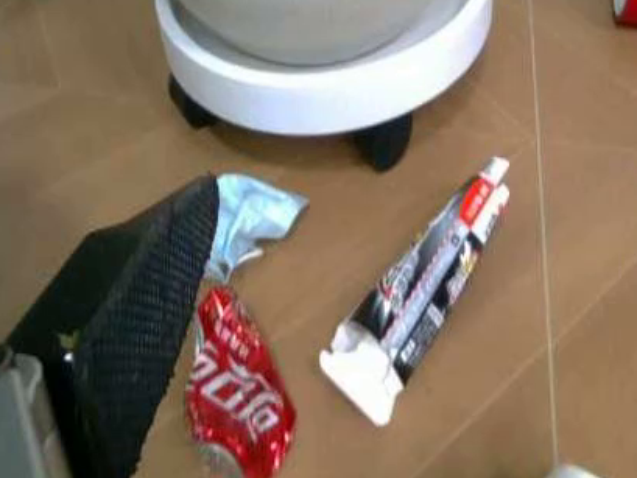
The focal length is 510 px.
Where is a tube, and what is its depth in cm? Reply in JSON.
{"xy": [424, 287], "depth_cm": 43.4}
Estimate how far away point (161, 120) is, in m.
0.62
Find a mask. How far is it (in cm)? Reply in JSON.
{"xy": [249, 223], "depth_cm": 48.4}
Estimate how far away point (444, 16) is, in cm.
56.9
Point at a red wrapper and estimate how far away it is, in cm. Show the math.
Location: (242, 383)
Edges: (185, 408), (278, 368)
Span in pixels = √((278 - 185)² + (408 - 368)²) = 101 px
Physical span ≈ 7.2 cm
Distance from the camera = focal length · physical span / span in pixels = 510 · 7.2 / 101 = 36.4 cm
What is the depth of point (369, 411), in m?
0.40
